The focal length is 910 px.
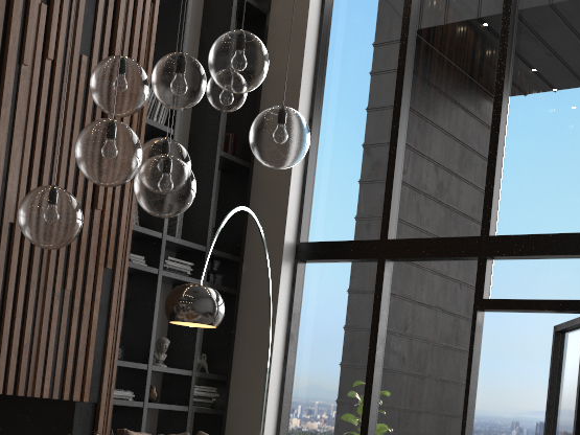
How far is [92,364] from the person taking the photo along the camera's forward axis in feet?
20.6

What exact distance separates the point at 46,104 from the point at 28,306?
133 centimetres

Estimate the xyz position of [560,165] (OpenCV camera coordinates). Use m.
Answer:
(1.92, -0.35, 6.71)

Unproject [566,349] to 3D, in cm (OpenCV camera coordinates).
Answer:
(206, 98, 680)

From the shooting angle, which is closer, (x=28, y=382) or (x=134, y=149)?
(x=134, y=149)

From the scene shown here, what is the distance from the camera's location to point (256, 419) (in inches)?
293

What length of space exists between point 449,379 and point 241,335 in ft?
6.16

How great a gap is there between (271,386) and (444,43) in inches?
120

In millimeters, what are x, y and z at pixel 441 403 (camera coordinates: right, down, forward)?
(1145, 1389, 6793)

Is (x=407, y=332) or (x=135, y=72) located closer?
(x=135, y=72)

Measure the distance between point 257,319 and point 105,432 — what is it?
182cm

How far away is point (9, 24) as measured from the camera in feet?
19.5

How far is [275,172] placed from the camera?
7.93 meters

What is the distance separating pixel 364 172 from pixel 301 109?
78cm

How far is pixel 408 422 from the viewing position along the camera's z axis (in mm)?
6913

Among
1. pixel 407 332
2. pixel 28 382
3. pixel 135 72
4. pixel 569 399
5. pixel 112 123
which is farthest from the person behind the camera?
pixel 407 332

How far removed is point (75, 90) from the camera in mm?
6358

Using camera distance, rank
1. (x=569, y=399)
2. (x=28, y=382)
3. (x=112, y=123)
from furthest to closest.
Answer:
(x=569, y=399), (x=28, y=382), (x=112, y=123)

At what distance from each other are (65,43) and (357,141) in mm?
2601

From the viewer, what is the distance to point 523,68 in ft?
23.2

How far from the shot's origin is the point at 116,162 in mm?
3251

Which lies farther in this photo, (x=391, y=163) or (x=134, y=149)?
(x=391, y=163)

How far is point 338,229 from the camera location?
305 inches
